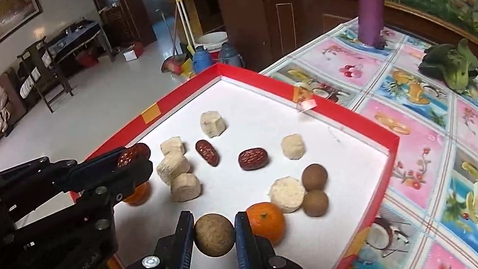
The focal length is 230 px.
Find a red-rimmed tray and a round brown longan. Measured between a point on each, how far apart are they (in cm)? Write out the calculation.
Red-rimmed tray: at (392, 145), depth: about 17.9 cm
Round brown longan: at (213, 235), depth: about 11.0 cm
Gap in the image plane: about 18.6 cm
Depth gap = 17.9 - 11.0 = 6.9 cm
Total distance = sqrt(gap in the image plane^2 + depth gap^2) = sqrt(18.6^2 + 6.9^2) = 19.8 cm
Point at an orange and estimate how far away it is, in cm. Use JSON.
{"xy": [267, 222], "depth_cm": 14.7}
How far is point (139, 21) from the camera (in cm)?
294.2
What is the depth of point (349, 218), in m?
0.163
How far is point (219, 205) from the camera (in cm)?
19.5
